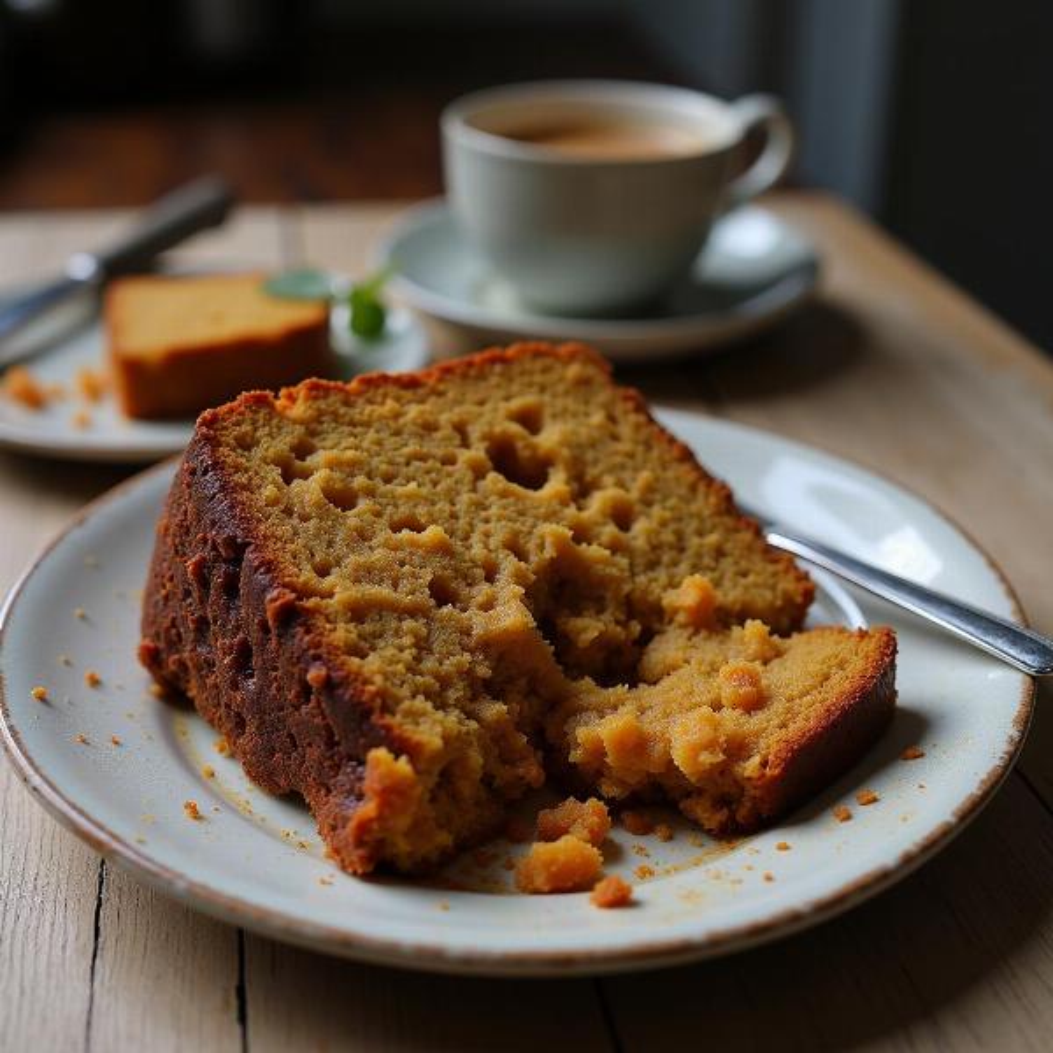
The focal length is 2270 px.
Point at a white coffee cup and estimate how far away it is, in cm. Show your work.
Position in the image: (601, 197)
Endpoints: (453, 204), (787, 162)
Size in pixels = √((787 - 453)² + (204 - 162)²) = 337 px
Physical size ≈ 10.3 cm
Depth = focal length · physical size / size in pixels = 2270 · 10.3 / 337 = 69.4 cm
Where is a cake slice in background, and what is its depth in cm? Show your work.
Position in the image: (207, 341)
Endpoints: (109, 346), (327, 336)
Size in pixels = √((327 - 109)² + (346 - 336)²) = 218 px
Physical size ≈ 6.2 cm
Depth = focal length · physical size / size in pixels = 2270 · 6.2 / 218 = 64.6 cm
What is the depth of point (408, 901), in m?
0.427
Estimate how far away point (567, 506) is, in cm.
50.5
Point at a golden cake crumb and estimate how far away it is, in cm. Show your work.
Position in the image: (558, 866)
Endpoints: (516, 874), (602, 859)
Size in pixels = √((602 - 516)² + (874 - 859)²) = 87 px
Physical size ≈ 1.7 cm
Depth = focal length · physical size / size in pixels = 2270 · 1.7 / 87 = 44.4 cm
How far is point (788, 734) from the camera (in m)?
0.456
